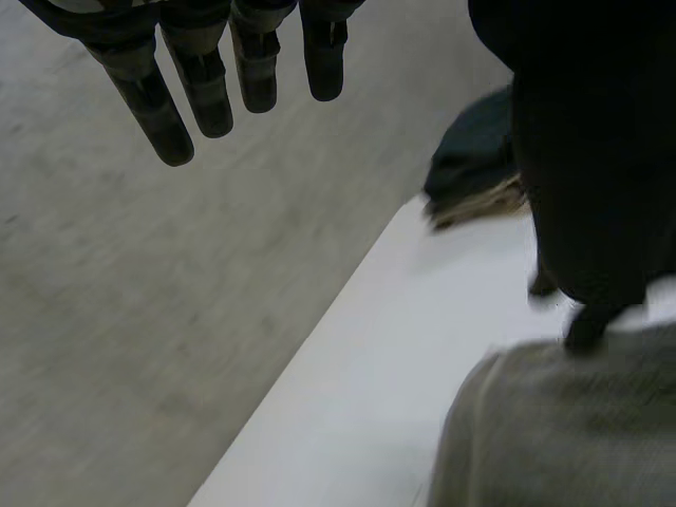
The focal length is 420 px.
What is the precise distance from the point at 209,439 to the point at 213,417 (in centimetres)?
3.1

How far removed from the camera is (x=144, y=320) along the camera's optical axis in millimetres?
588

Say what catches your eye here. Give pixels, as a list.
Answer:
- grey towel [561, 433]

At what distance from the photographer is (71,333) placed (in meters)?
0.535

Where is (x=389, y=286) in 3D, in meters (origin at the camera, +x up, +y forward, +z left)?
(-0.046, 0.640, -0.077)

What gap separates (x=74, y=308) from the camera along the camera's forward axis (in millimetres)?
543

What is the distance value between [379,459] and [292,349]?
362 mm

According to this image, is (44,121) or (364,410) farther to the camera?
(44,121)

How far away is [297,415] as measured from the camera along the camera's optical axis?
1.753 feet

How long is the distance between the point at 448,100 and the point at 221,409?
95.6 centimetres

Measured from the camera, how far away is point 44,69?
1.915ft

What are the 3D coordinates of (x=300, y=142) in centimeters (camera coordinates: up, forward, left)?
(22.6, 81.5, 7.6)

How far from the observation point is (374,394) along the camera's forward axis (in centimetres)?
44.9

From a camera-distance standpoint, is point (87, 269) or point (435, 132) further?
point (435, 132)

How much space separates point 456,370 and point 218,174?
50.7 centimetres

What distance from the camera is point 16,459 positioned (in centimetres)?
47.9

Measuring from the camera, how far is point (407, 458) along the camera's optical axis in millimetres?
344

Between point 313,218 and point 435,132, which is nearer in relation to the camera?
point 313,218
